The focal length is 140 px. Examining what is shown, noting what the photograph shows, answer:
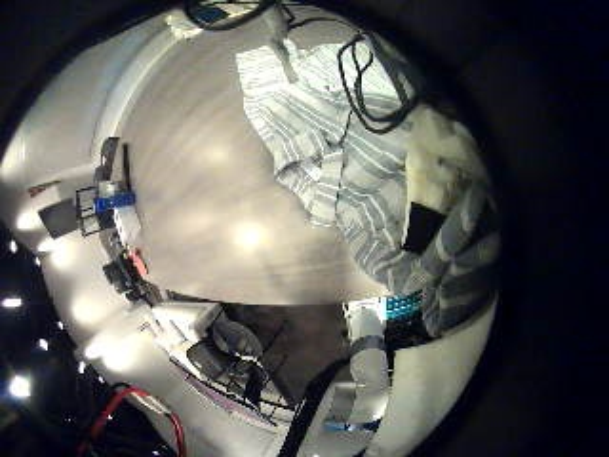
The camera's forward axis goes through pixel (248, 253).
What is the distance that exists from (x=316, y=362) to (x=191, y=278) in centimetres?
199.9

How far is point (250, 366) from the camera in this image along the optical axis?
125.1 cm

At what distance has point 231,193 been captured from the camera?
33.4cm

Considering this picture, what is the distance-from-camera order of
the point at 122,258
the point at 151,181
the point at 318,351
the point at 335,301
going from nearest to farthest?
the point at 335,301, the point at 151,181, the point at 318,351, the point at 122,258

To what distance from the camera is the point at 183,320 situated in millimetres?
1610

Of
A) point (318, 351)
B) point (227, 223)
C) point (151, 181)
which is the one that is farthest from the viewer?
point (318, 351)

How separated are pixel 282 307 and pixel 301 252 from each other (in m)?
1.28

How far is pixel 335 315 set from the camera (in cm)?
115.3

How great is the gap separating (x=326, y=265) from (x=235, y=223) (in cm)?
24.0

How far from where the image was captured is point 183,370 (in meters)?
2.44

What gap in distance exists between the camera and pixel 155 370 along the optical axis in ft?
9.93

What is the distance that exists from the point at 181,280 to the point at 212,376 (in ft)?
3.89

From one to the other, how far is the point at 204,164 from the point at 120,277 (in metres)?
4.23

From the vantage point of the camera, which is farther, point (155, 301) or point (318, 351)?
point (155, 301)

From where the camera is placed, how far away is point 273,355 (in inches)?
71.83

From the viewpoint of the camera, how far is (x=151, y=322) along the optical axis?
2.42 metres

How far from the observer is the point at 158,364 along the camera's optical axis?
318.7 centimetres

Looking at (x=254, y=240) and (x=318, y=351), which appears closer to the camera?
(x=254, y=240)

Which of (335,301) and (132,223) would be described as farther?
(132,223)

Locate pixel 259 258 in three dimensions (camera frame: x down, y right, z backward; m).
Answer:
(0.012, 0.029, -0.361)

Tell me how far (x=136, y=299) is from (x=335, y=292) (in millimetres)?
5222

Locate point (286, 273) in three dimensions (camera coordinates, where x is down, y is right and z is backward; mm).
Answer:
(48, 93, -339)

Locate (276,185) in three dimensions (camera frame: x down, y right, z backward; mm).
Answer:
(-141, 59, -275)
